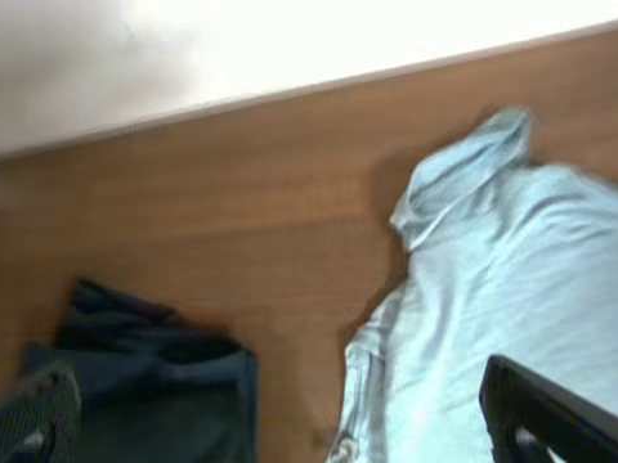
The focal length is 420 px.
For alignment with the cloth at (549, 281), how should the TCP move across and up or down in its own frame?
Right by 9.1 inches / down by 4.9 inches.

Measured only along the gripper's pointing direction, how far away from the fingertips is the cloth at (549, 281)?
9.3 inches.

